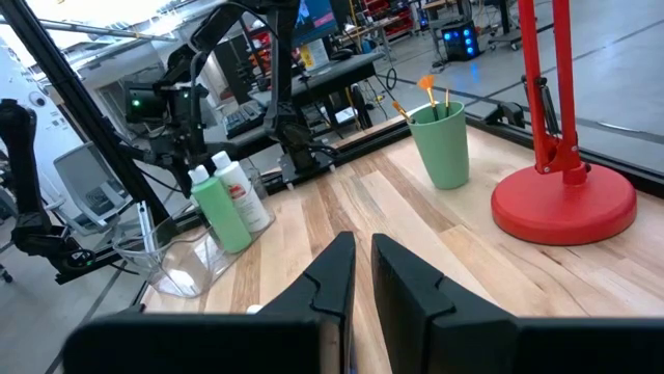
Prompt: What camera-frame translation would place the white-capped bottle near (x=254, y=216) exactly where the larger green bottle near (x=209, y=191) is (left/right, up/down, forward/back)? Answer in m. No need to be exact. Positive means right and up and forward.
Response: [-0.06, +0.05, -0.09]

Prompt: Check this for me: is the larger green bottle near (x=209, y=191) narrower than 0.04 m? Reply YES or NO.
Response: NO

